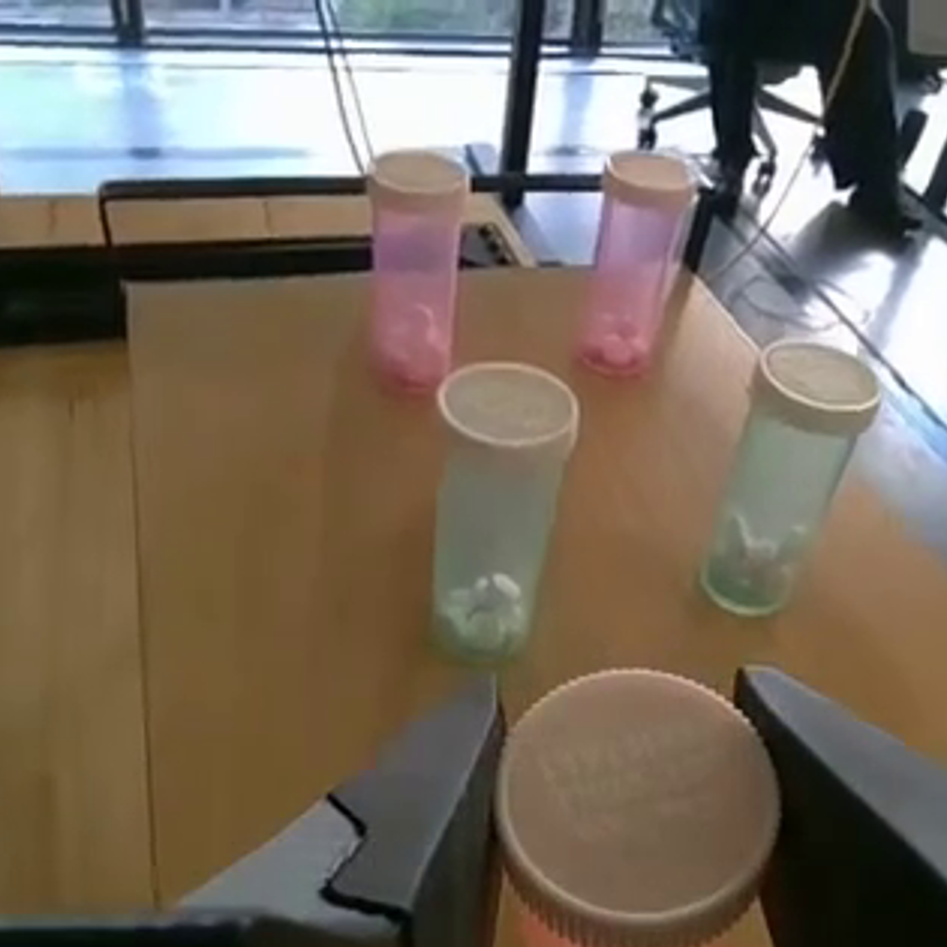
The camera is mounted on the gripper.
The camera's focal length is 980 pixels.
Not the length, the width: how wide is the pink bottle located at (416, 181)?
To fit around the pink bottle located at (416, 181), the fingers should spread 2.2 cm.
What is the length of the pink bottle located at (416, 181) at its widest or tallest, whichever is longer?
The span of the pink bottle located at (416, 181) along its longest direction is 6.6 cm.
I'm trying to tell which is farther from the camera, the cap located at (635, 807) or the pink bottle located at (416, 181).
For the cap located at (635, 807) versus the pink bottle located at (416, 181), the deeper object is the pink bottle.
